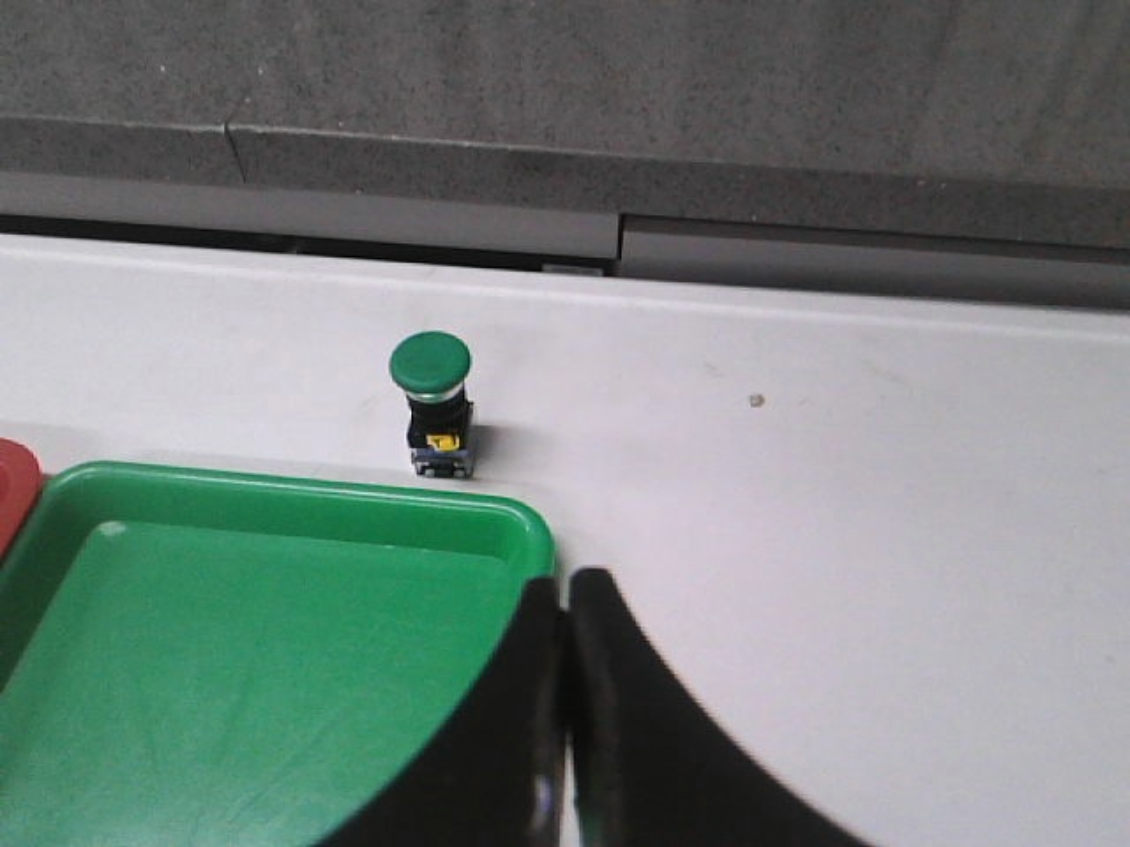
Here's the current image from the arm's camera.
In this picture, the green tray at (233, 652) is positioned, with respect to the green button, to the left.
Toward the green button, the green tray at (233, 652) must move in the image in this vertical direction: up.
